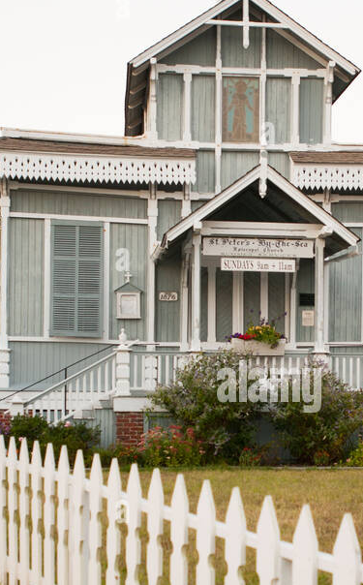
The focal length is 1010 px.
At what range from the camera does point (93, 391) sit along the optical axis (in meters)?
17.1

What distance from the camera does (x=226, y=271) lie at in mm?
19563

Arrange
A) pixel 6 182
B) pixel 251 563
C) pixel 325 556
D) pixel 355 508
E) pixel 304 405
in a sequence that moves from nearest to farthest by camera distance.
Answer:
pixel 325 556, pixel 251 563, pixel 355 508, pixel 304 405, pixel 6 182

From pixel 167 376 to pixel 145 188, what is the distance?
4308 mm

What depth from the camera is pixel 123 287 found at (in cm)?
1952

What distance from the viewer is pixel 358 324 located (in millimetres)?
19859

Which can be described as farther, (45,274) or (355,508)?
(45,274)

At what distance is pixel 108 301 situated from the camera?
63.9ft

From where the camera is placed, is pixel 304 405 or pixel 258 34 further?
pixel 258 34

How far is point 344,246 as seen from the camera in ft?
61.3

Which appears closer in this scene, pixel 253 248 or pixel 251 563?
pixel 251 563

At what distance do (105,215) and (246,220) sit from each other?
2.74 meters

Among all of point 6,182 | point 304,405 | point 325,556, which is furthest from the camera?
point 6,182

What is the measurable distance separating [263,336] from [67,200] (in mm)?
4986

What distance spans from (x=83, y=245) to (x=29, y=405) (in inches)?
153

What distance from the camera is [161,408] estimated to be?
16.3 meters

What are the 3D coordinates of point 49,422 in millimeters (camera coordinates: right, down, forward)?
(-2161, 2137, 16675)

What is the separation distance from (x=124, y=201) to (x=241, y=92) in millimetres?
3343

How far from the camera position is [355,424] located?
15948 mm

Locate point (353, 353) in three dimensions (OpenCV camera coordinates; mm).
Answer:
(3362, 1163, 19575)

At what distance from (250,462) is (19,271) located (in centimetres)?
648

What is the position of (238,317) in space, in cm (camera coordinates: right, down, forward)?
(109, 47, 1930)

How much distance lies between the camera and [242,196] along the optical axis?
1833 cm
